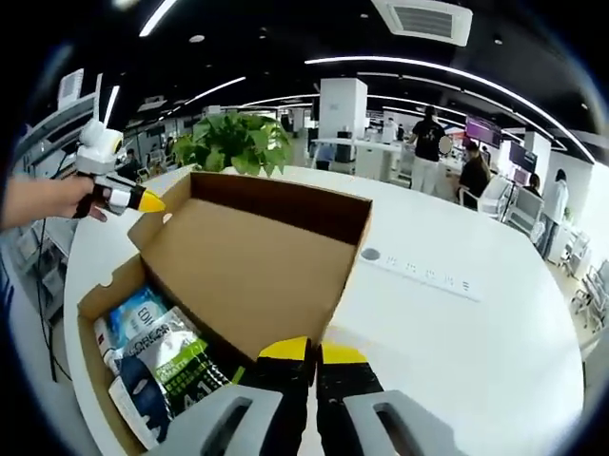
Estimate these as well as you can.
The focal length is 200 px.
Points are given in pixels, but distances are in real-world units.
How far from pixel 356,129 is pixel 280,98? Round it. 270cm
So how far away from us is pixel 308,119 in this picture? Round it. 538cm
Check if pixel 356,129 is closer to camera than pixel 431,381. no
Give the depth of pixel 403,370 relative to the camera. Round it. 19cm
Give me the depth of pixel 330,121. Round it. 476cm
